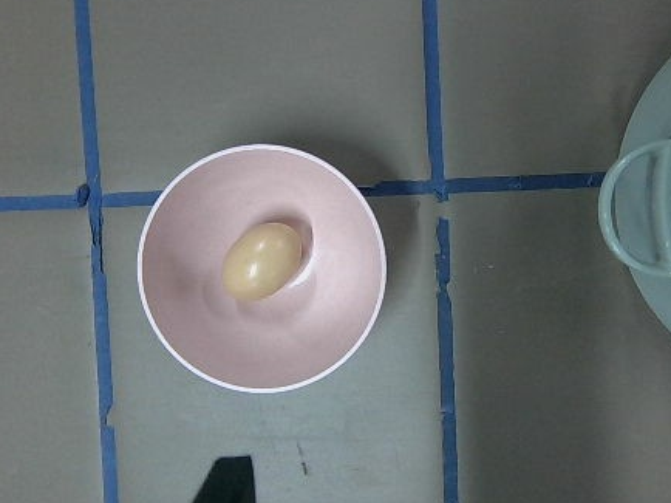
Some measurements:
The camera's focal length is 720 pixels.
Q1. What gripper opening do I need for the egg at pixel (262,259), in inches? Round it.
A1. 2 inches

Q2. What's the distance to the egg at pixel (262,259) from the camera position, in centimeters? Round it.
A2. 46 centimeters

